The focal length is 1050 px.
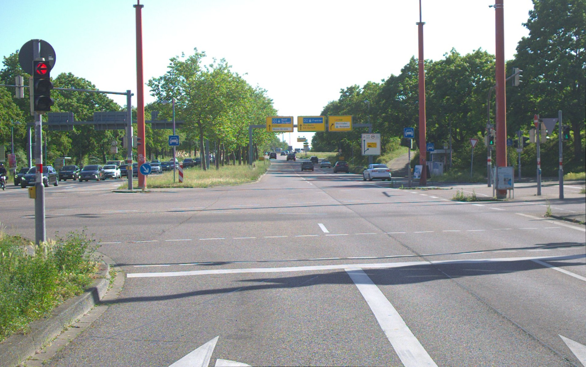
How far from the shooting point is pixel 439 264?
1574 cm

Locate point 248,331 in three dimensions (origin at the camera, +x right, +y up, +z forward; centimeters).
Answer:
(-38, -136, 944)

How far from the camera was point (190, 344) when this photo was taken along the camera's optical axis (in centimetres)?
884

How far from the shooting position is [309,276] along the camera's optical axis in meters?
14.2

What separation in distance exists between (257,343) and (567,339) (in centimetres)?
271

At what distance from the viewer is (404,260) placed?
54.0ft

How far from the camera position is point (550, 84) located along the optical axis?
73805mm

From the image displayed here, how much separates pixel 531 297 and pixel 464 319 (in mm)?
1863

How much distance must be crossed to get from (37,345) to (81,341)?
821mm

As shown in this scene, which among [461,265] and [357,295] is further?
[461,265]

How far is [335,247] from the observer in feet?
62.2

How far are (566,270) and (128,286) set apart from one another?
624 centimetres

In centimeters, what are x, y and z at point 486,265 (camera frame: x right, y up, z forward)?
(290, -126, 1552)

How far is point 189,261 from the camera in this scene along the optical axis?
16.2 metres

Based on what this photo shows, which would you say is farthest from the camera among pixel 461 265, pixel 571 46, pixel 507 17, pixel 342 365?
pixel 571 46

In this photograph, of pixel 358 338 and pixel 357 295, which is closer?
pixel 358 338

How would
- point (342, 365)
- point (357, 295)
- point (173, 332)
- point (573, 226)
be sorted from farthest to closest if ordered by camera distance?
point (573, 226)
point (357, 295)
point (173, 332)
point (342, 365)

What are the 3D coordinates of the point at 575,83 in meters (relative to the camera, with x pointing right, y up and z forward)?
(19.72, 6.61, 72.58)

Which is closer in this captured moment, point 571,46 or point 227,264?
point 227,264

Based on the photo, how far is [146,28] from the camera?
58.1 m

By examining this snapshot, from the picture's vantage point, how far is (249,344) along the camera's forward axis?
8.80 meters

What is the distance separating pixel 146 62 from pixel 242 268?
44.5m

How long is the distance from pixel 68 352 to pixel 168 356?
820mm
